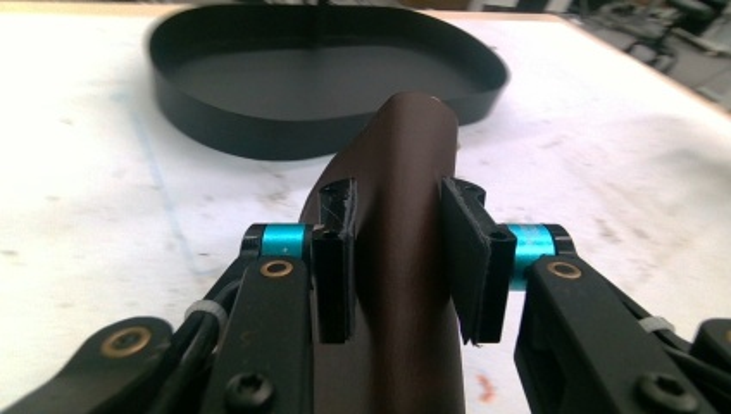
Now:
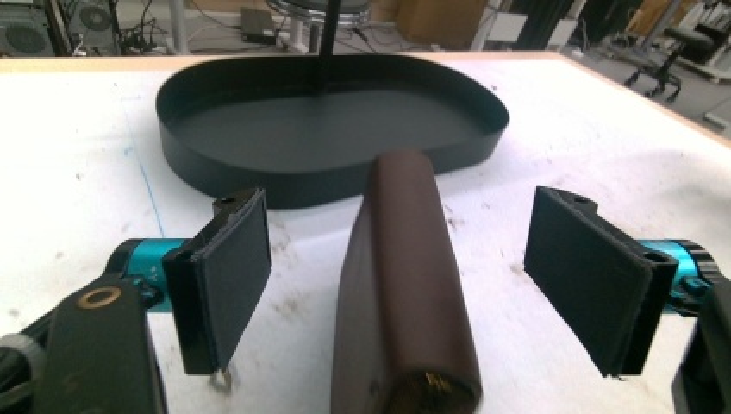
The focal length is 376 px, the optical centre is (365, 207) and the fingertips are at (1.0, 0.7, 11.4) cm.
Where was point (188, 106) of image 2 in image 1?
[182, 53]
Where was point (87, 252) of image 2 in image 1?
[80, 197]
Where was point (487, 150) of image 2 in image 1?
[485, 108]
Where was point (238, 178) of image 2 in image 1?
[235, 126]
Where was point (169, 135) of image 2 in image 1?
[165, 82]
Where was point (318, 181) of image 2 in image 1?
[316, 133]
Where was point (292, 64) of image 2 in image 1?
[288, 15]
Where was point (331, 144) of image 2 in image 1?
[330, 95]
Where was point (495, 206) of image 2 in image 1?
[493, 163]
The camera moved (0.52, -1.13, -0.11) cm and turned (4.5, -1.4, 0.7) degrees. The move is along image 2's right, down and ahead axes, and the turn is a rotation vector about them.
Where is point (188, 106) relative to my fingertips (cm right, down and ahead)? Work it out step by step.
In image 1: (182, 53)
Lens distortion: small
With the camera's turn undone = (182, 53) rotated by (-4.5, 1.4, -0.7) degrees = (197, 90)
Parallax in y = 90 - 106 = -16 px
Pixels from centre = 90 - 207 = -117 px
Depth = (focal length × move down - pixels from centre × move ahead) / parallax = (376 × (-1.13) - (-117) × (-0.11)) / (-16) = (-424.88 - 12.87) / (-16) = -437.75 / (-16) = 27.4 cm
Right of the camera = (x - centre x) × depth / focal length = (188 - 365) × 27.4 / 376 = -12.9 cm
Down from the camera = (y - centre y) × depth / focal length = (106 - 207) × 27.4 / 376 = -7.4 cm
From the fingertips = (right, down, depth) - fingertips = (-12.9, -7.4, 27.4) - (1.0, 0.7, 11.4) = (-13.9, -8.1, 16.0) cm
Between the fingers? no
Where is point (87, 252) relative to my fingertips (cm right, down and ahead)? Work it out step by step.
In image 1: (80, 197)
Lens distortion: small
With the camera's turn undone = (80, 197) rotated by (-4.5, 1.4, -0.7) degrees = (94, 230)
Parallax in y = 230 - 252 = -22 px
Pixels from centre = 230 - 207 = 23 px
Depth = (focal length × move down - pixels from centre × move ahead) / parallax = (376 × (-1.13) - 23 × (-0.11)) / (-22) = (-424.88 - (-2.53)) / (-22) = -422.35 / (-22) = 19.2 cm
Right of the camera ≈ -14.4 cm
Down from the camera ≈ 2.4 cm
From the fingertips = (right, down, depth) - fingertips = (-14.4, 2.4, 19.2) - (1.0, 0.7, 11.4) = (-15.4, 1.7, 7.8) cm
Between the fingers? no
